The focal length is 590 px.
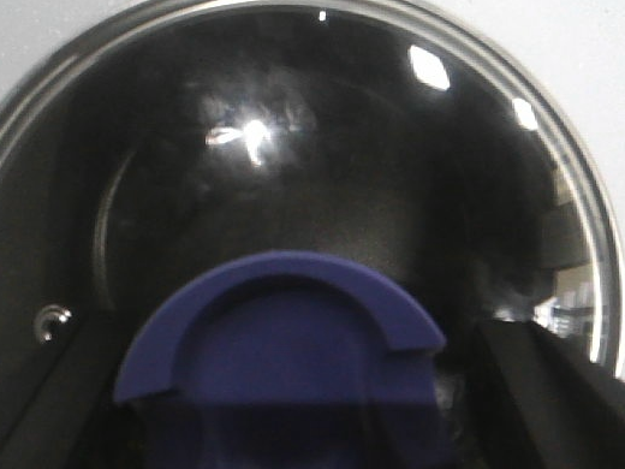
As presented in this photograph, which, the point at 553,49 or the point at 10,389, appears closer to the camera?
the point at 10,389

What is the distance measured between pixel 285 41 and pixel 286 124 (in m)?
0.049

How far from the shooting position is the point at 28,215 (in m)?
0.165

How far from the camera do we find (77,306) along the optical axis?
0.207 m

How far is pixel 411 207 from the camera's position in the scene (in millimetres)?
231

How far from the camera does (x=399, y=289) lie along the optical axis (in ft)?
0.335

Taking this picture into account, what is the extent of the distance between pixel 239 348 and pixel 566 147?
114 millimetres

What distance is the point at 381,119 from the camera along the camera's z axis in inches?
8.74

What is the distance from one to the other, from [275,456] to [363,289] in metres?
0.034

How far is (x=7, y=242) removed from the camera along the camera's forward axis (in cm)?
15.8

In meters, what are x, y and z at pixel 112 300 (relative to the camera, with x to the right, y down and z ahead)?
(-0.075, 0.024, 0.221)

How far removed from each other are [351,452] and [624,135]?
7.60 inches

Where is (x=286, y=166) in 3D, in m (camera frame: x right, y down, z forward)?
(-0.010, -0.026, 0.227)

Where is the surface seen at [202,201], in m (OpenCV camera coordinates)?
(-0.042, -0.013, 0.227)

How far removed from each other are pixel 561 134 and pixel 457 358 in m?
0.092

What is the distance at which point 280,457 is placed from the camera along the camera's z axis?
10.6cm

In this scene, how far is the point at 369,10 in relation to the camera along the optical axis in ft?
0.525

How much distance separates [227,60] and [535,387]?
0.457 ft

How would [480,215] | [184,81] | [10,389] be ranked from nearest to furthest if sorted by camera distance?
[10,389]
[184,81]
[480,215]

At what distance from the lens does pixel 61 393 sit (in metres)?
0.086

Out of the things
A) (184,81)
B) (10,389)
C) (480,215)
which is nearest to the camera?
(10,389)

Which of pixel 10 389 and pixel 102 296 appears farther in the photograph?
pixel 102 296

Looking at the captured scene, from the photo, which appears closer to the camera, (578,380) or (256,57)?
(578,380)
